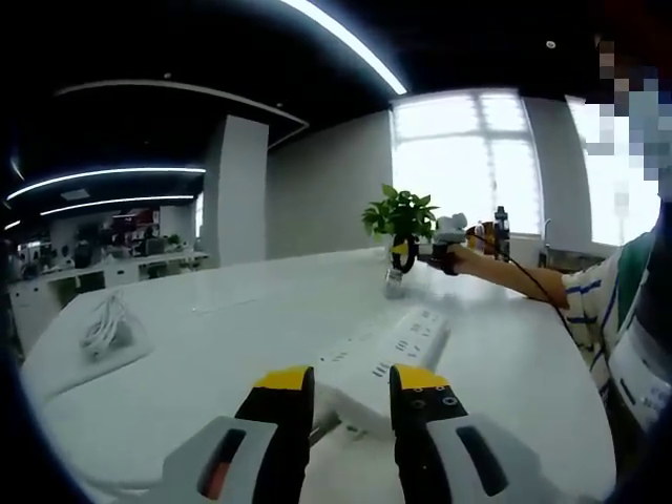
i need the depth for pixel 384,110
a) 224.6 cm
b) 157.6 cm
a) 224.6 cm
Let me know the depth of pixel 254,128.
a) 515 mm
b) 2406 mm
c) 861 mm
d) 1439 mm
b) 2406 mm
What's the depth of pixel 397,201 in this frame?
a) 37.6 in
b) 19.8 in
a) 37.6 in
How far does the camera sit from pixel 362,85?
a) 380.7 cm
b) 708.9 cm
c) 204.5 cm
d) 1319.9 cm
c) 204.5 cm
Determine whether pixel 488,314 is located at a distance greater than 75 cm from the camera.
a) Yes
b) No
b) No
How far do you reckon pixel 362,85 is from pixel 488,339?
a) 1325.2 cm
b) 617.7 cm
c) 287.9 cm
c) 287.9 cm
